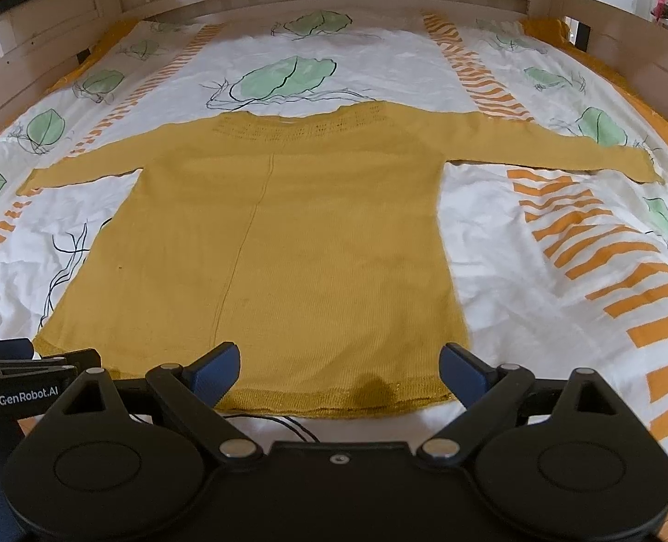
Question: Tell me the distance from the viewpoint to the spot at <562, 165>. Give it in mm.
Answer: Roughly 371 millimeters

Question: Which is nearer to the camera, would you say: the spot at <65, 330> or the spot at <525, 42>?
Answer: The spot at <65, 330>

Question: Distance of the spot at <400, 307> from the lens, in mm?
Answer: Roughly 261 millimeters

